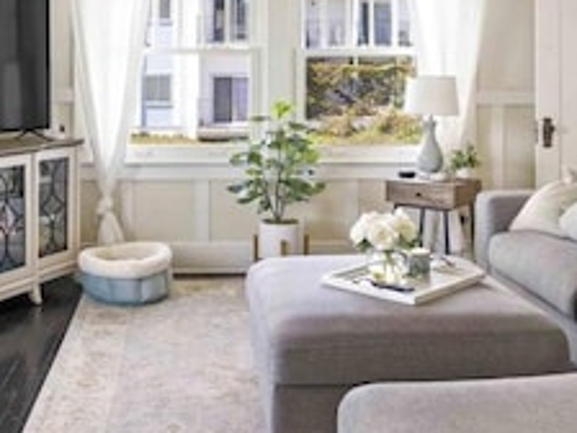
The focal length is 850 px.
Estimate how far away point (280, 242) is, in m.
4.969
